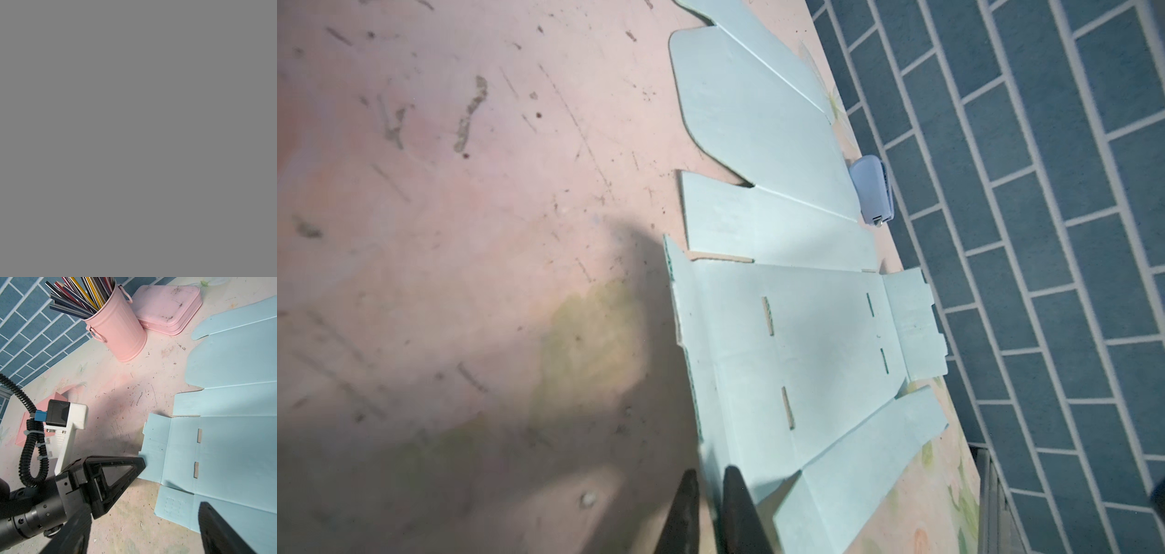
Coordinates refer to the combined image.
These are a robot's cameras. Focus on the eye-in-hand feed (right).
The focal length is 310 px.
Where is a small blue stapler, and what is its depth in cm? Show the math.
Location: (872, 191)
Endpoints: (863, 156), (882, 222)
Span in pixels = √((882 − 863)² + (222 − 156)²) = 69 px
Actual span ≈ 6.4 cm
Distance from the camera = focal length × actual span / span in pixels = 310 × 6.4 / 69 = 28.8 cm
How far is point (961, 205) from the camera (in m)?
0.382
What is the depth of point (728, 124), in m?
0.185
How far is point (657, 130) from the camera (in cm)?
14.7
